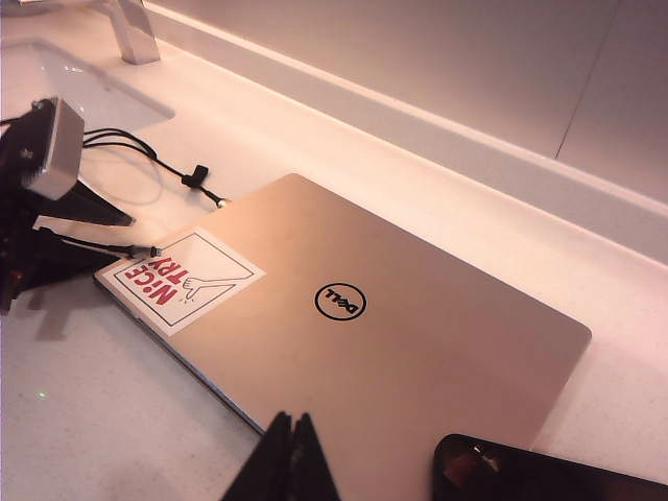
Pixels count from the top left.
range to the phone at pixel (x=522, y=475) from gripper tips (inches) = 9.0
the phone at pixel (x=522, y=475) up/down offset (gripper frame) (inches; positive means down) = 6.7
